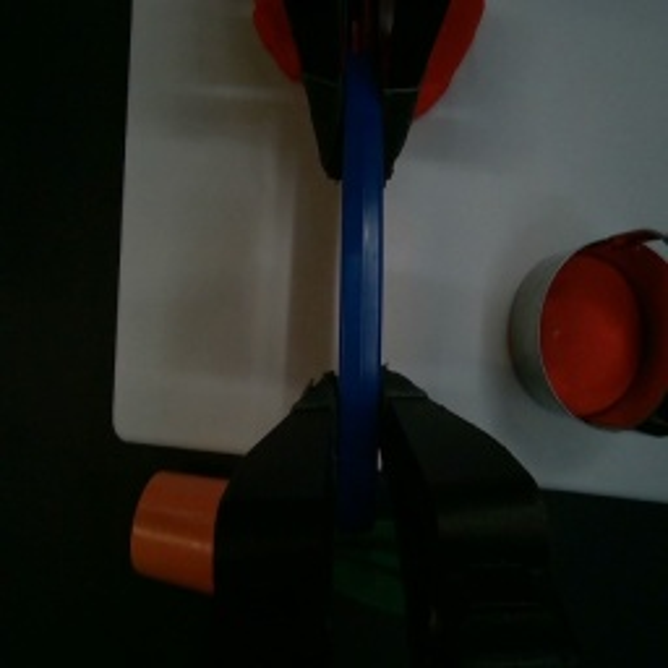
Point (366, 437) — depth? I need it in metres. 0.11 metres.
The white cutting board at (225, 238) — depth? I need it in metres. 0.20 metres.
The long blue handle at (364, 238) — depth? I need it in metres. 0.12 metres.
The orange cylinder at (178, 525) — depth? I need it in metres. 0.18 metres.
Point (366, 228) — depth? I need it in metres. 0.12 metres.
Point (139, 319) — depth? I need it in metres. 0.20 metres.
